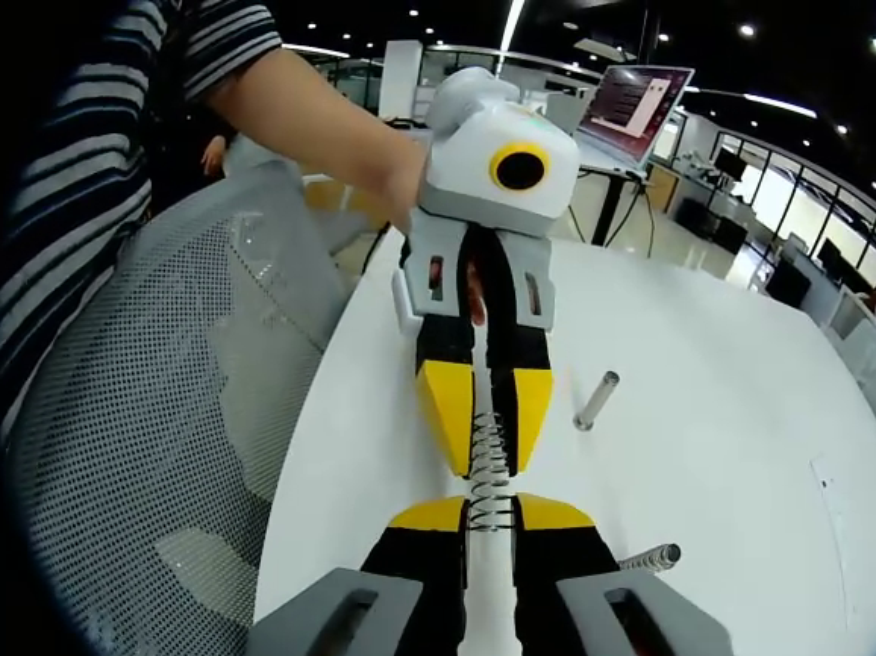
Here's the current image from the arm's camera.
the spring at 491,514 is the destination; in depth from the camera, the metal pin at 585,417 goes closer
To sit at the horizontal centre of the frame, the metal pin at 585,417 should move left.
